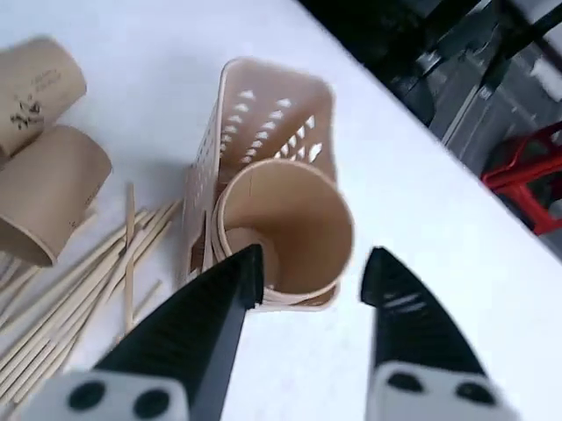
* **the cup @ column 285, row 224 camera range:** 291 millimeters
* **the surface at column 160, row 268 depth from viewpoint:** 337 millimeters
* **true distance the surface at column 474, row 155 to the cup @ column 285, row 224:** 1526 millimeters
